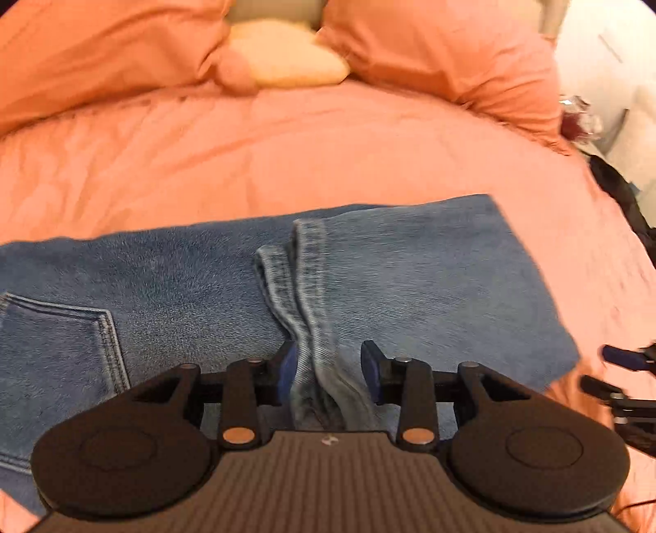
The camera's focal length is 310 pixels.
Q: Compute the depth of the point at [398, 44] in camera coordinates. Give it in m.
A: Roughly 0.42 m from the viewpoint.
Q: Estimate the camera's range to the orange bed near [287, 164]. Give it in m.
A: The camera is 0.30 m from the orange bed near [287, 164].
Q: Give me the range from the camera to the point at [497, 48]. Give it in m.
A: Estimated at 0.42 m.
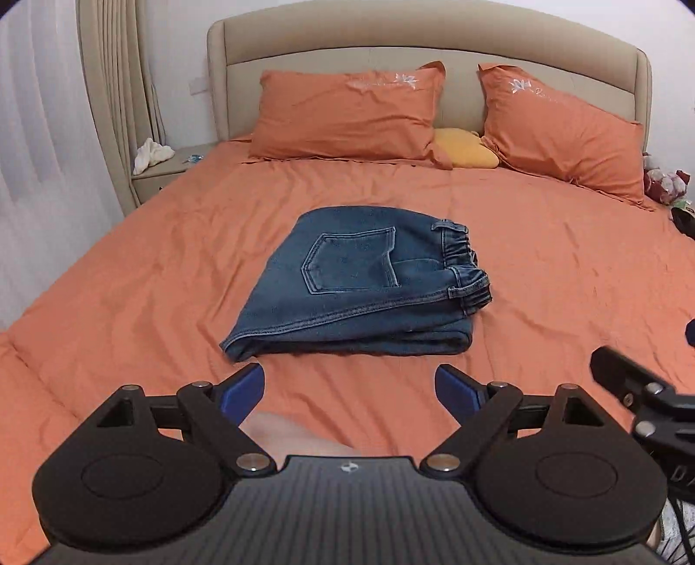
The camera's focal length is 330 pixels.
Q: Compute the depth of the point at [157, 515] in camera coordinates. Give it in m.
A: Roughly 0.04 m from the viewpoint.
Q: Estimate the camera's range to the point at [529, 336]. Give it in m.
A: The camera is 0.39 m from the point at [529, 336].
Q: Give me the range from the camera to the point at [309, 151]. Give it in m.
A: Estimated at 0.94 m.
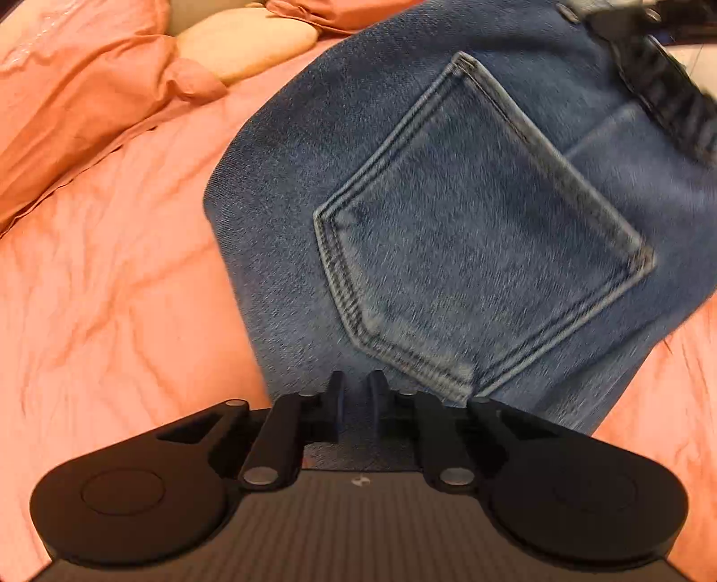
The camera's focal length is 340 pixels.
Q: Compute the depth of the orange bedsheet near [112, 291] in camera coordinates. Give it in m.
A: Roughly 0.23 m from the viewpoint.
Q: Estimate the camera's range to the point at [151, 170]. Give it in m.
A: The camera is 0.30 m from the point at [151, 170].
Q: Give me the range from the camera to the point at [176, 149]. Give it in m.
A: Estimated at 0.31 m.
